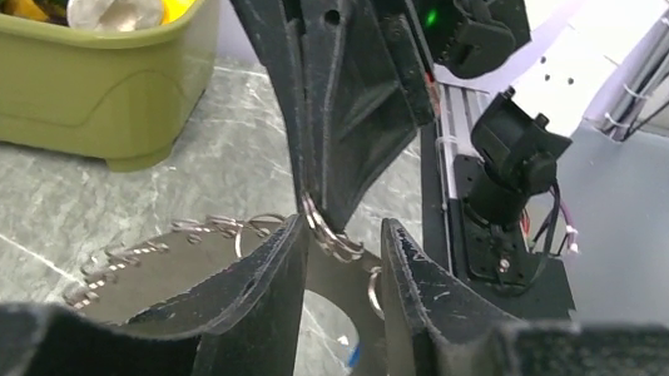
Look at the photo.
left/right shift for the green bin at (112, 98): Left by 8.7 in
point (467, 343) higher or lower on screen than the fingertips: Lower
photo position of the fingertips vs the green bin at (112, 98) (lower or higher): Lower
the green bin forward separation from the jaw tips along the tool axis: 9.5 in
